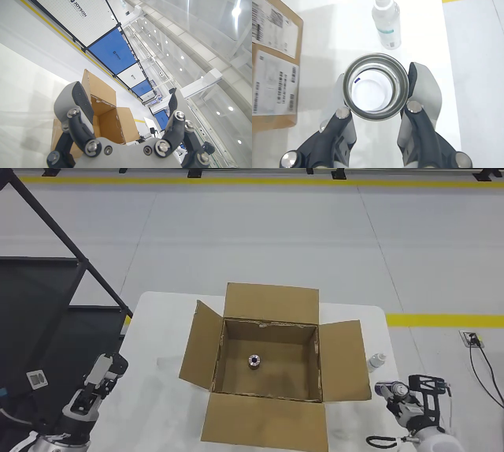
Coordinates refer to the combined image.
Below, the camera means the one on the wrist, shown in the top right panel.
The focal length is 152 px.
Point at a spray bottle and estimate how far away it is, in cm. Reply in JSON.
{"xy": [387, 22], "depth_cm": 20.5}
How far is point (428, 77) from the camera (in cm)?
10.4
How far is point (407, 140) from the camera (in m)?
0.09
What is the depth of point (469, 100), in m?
0.77
